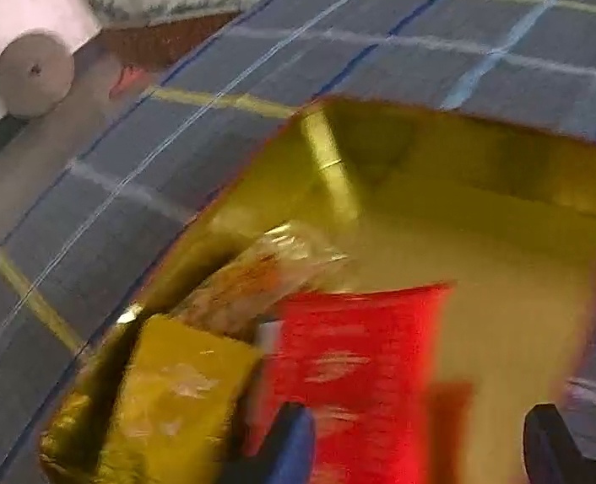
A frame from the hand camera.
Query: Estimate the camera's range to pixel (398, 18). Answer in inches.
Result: 16.7 inches.
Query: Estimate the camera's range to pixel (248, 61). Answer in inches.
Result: 18.2 inches.
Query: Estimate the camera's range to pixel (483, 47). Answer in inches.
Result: 13.9 inches.
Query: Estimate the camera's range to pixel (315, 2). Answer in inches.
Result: 20.2 inches.
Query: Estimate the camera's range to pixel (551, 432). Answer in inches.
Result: 3.6 inches.
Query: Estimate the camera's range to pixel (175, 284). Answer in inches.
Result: 9.4 inches.
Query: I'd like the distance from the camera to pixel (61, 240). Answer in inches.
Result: 15.0 inches.
